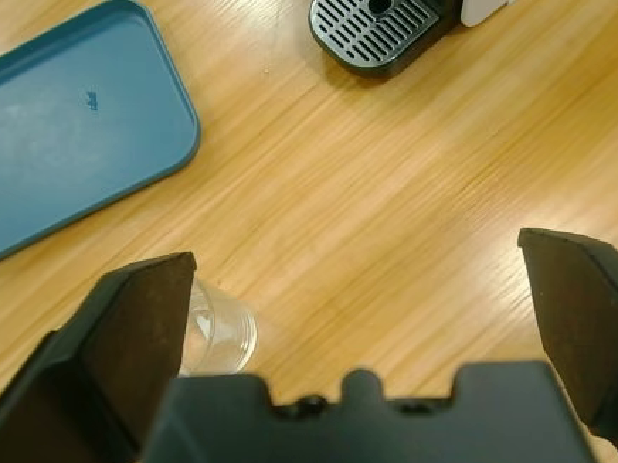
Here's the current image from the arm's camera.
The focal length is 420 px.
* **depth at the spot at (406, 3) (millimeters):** 330
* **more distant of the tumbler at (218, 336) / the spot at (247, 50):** spot at (247, 50)
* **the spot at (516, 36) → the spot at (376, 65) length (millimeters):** 119
